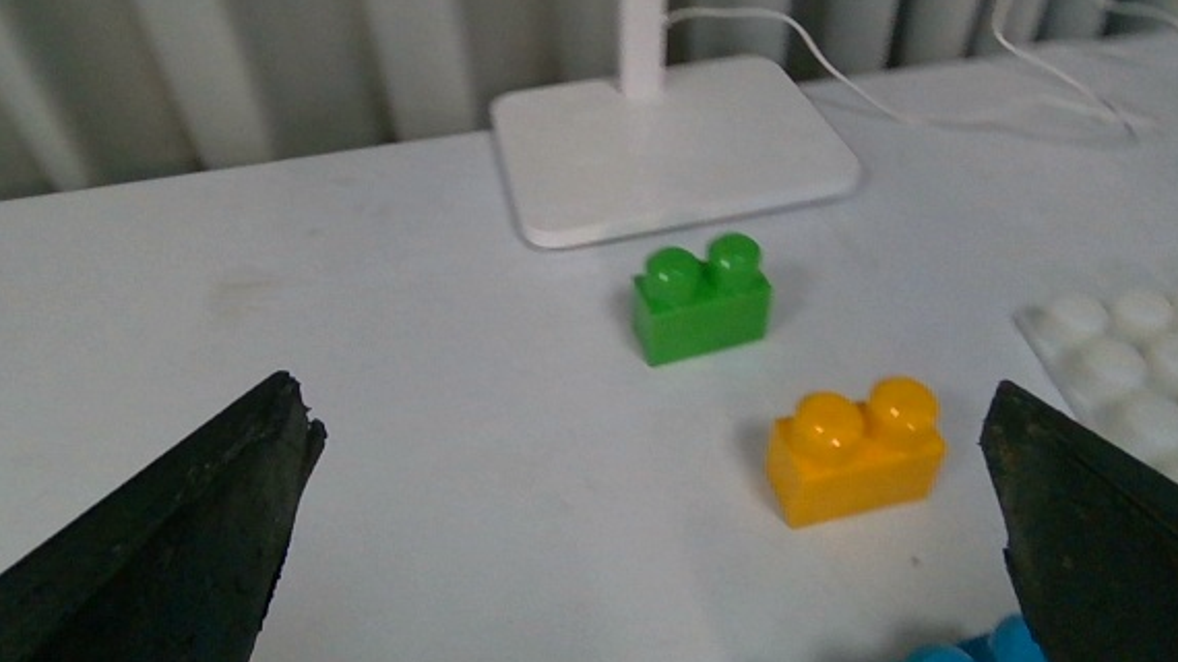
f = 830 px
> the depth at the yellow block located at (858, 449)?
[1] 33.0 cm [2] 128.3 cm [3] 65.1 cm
1
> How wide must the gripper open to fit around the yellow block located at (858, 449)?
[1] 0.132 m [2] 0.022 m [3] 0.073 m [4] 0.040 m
3
